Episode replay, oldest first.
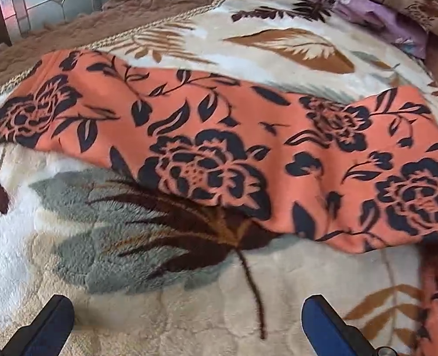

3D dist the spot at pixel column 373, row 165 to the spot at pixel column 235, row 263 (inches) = 4.8
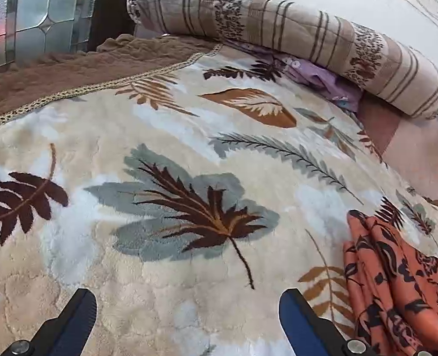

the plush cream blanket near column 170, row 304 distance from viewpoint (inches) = 5.9
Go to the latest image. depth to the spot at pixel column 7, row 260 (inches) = 4.9
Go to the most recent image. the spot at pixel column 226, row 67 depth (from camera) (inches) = 20.6
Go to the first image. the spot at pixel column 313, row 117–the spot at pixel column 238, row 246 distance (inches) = 4.9
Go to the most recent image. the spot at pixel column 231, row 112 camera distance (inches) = 15.3
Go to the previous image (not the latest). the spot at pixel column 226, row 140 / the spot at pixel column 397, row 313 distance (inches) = 6.0
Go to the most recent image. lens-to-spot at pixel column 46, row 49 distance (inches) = 24.9
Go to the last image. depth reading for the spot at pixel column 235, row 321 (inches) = 6.3
